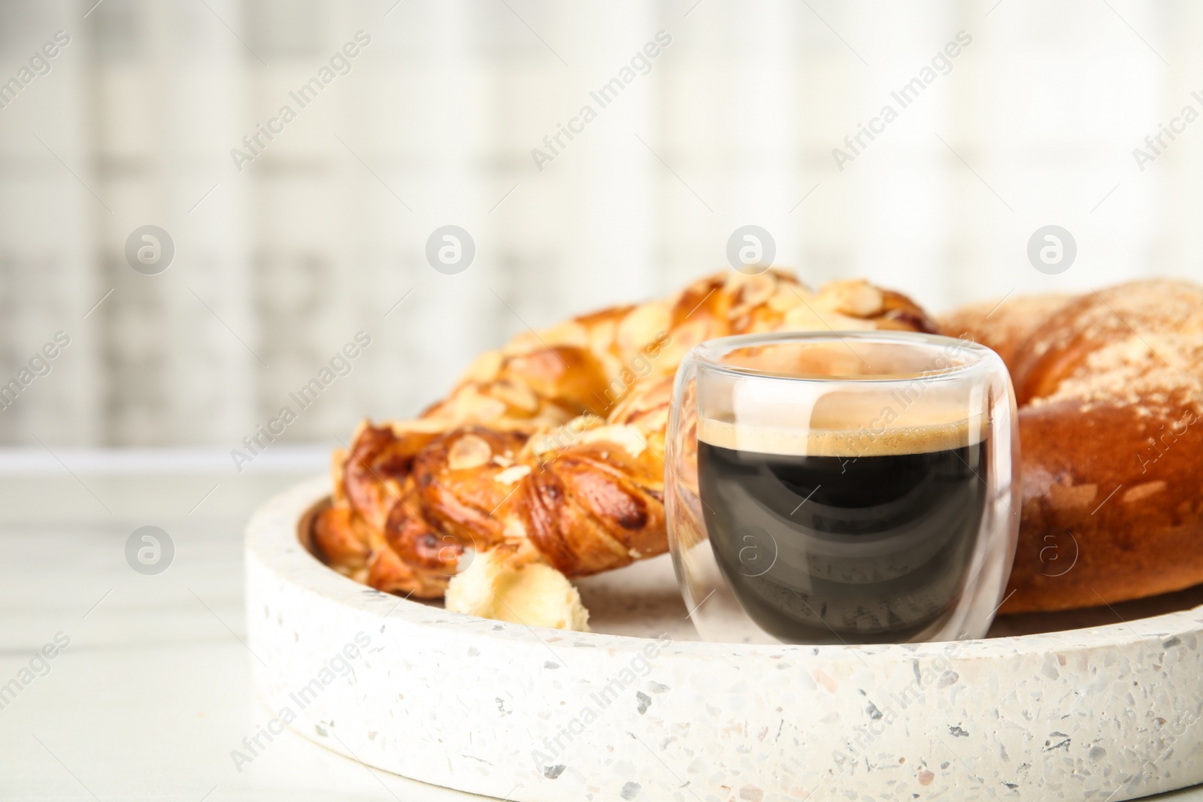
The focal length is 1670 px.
Operator: am i right that the braided pastry located at 555,439 is further from camera than the coffee crema foam located at 849,434
Robot: yep
Operator: What's the length of the vector from the coffee crema foam located at 849,434 to the clear glass rim located at 898,338? No need to be exact.
Robot: I'd say 5 cm.
Operator: What depth would a depth sensor at the camera report for the double-walled glass cup located at 843,488? No need to be exact.
Robot: That's 35 cm.
Operator: what is distance of point 391,519 to the camera
No need to be exact.
Robot: I'd say 42 cm.
Operator: Camera distance of the clear glass rim located at 898,338? No need to be exact.
Robot: Its depth is about 39 cm.
Operator: Tell me the distance from the camera to point 1067,652. No need to be exact.
Robot: It's 33 cm away.
Operator: What's the 3D distance the braided pastry located at 555,439 to the double-walled glass cup located at 843,488? No need to be exact.
Robot: About 10 cm, straight-line.
